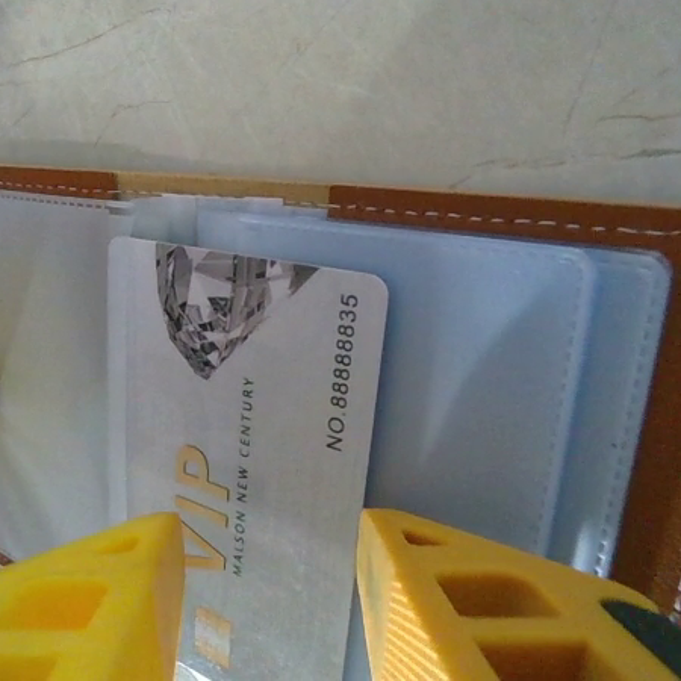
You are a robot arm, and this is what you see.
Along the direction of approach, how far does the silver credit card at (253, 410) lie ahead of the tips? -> 1.5 cm.
